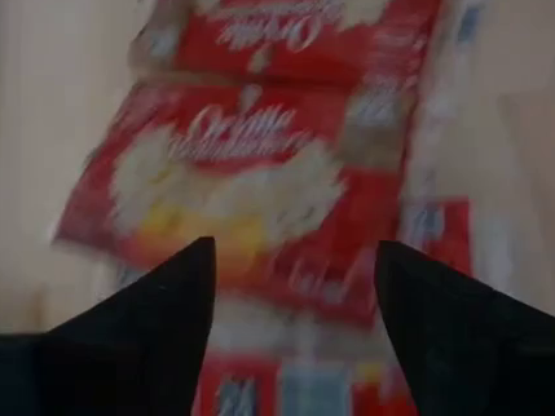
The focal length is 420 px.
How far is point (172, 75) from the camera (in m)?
0.226
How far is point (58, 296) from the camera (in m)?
0.231
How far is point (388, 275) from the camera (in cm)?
9.6
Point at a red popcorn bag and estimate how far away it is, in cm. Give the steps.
Location: (308, 16)
Opposite edges: (149, 18), (436, 18)
Apparent span = 436 − 149 = 287 px
Physical span ≈ 15.2 cm
Distance = focal length × physical span / apparent span = 420 × 15.2 / 287 = 22.2 cm
